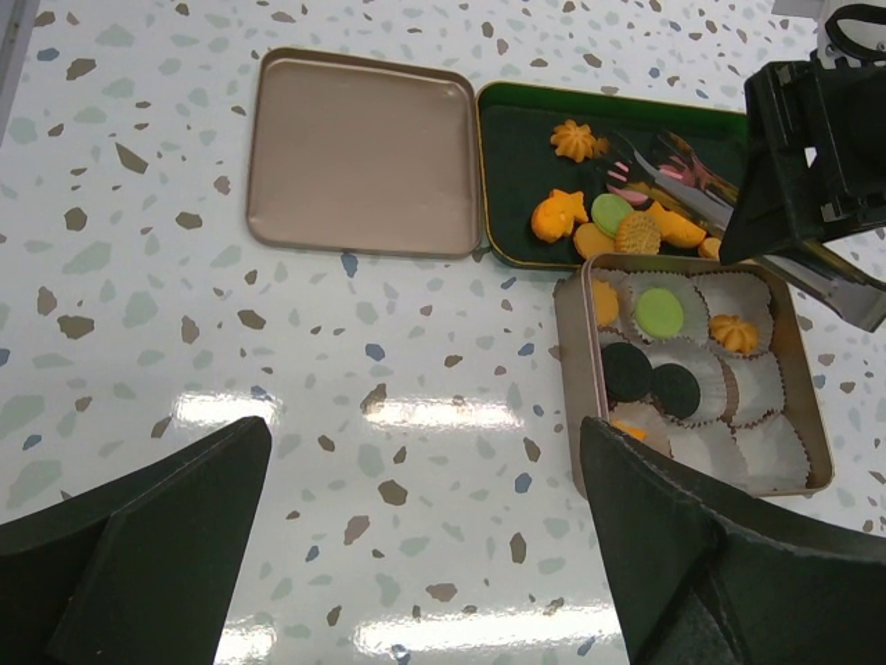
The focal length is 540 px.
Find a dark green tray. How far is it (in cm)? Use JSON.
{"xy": [521, 117], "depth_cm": 50.4}
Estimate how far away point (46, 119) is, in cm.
40.2
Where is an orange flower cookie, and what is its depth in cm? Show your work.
Pixel: (739, 338)
Edges: (710, 322), (758, 346)
Apparent size = √((758 - 710)² + (346 - 322)²) = 54 px
True size ≈ 4.3 cm
Distance from the camera = focal length · true size / apparent size = 540 · 4.3 / 54 = 43.0 cm
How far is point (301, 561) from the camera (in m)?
0.350
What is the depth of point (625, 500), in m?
0.111
